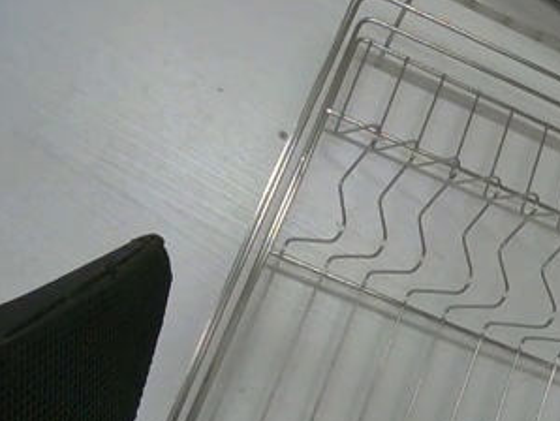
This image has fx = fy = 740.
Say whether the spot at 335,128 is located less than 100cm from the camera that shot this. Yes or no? yes
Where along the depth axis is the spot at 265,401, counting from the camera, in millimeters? 511mm
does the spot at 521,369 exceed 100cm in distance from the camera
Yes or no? no
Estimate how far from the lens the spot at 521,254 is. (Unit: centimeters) 53.9cm
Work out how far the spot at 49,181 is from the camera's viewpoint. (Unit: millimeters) 525mm
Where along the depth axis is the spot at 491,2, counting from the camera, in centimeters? 57.4cm
